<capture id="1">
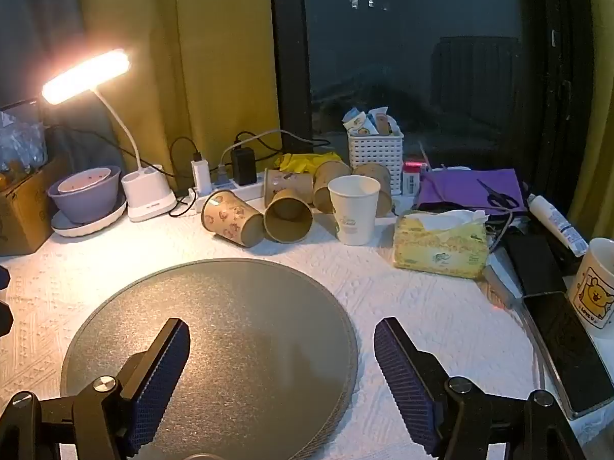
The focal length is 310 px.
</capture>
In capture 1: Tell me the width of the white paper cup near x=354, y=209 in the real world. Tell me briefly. I'd say 5.9cm.
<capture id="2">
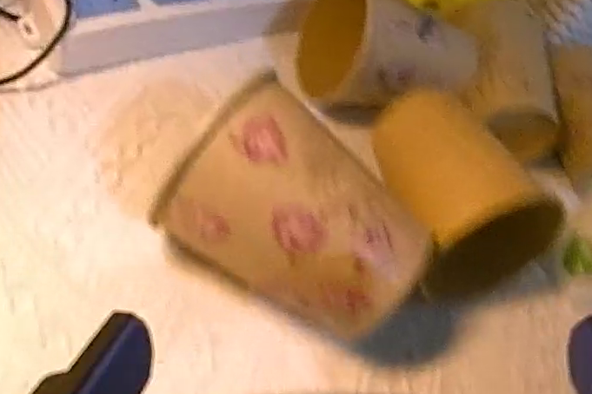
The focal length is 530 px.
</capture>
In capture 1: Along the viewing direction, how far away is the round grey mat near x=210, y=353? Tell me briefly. I'd say 29.0cm.
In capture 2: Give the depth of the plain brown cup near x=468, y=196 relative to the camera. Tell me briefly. Its depth is about 20.3cm.
